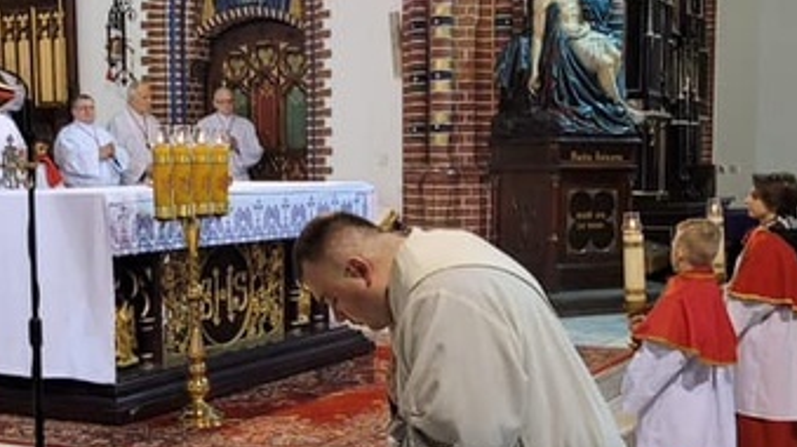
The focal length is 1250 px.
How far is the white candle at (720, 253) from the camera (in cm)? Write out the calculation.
Endpoints: (714, 197), (717, 275)
Physical size ≈ 30.2 cm
Size in pixels = √((717 − 714)² + (275 − 197)²) = 78 px
Distance = focal length × physical size ÷ size in pixels = 1250 × 30.2 ÷ 78 = 484.0 cm
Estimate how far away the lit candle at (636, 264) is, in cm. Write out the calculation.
Endpoints: (632, 211), (636, 315)
Physical size ≈ 38.1 cm
Size in pixels = √((636 − 632)² + (315 − 211)²) = 104 px
Distance = focal length × physical size ÷ size in pixels = 1250 × 38.1 ÷ 104 = 457.9 cm
